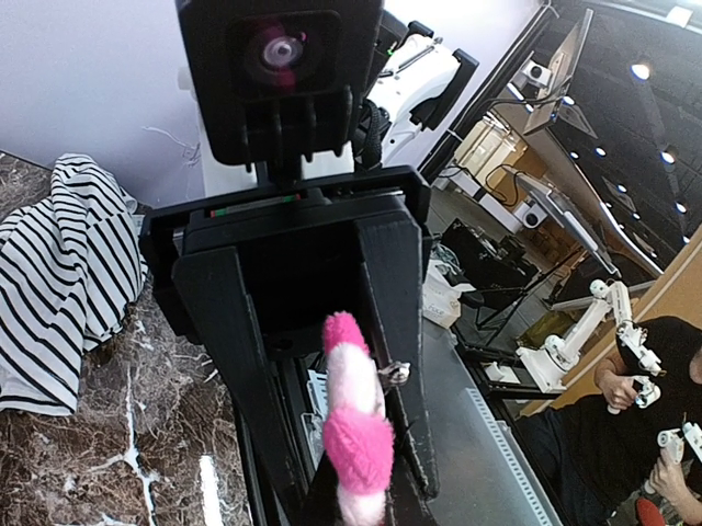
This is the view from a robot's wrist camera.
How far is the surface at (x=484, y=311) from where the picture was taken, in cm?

Maybe 364 centimeters.

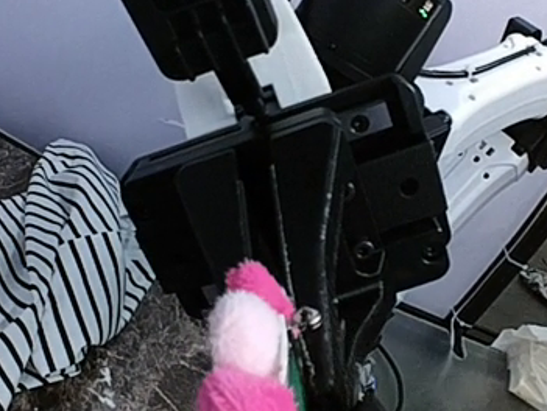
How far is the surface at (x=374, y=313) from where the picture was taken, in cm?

Maybe 15 centimeters.

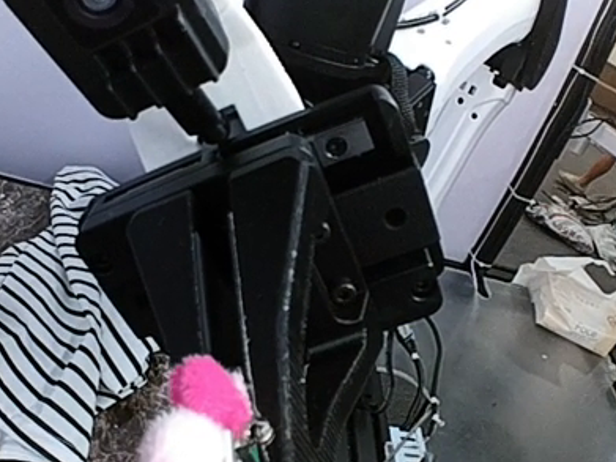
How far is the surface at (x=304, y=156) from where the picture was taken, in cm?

Maybe 13 centimeters.

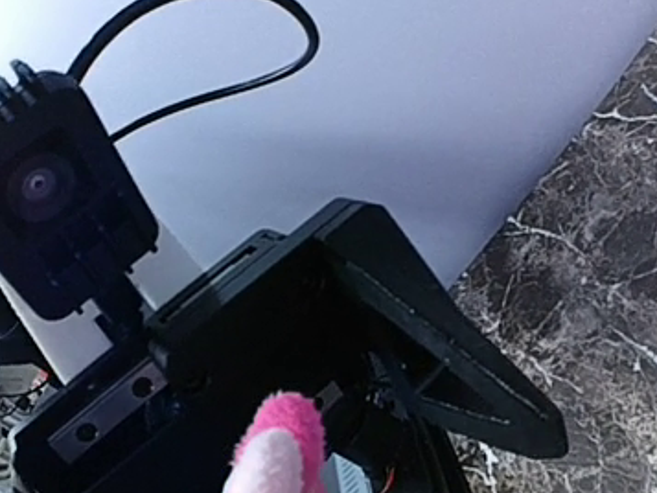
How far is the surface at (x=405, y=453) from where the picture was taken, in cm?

Maybe 59 centimeters.

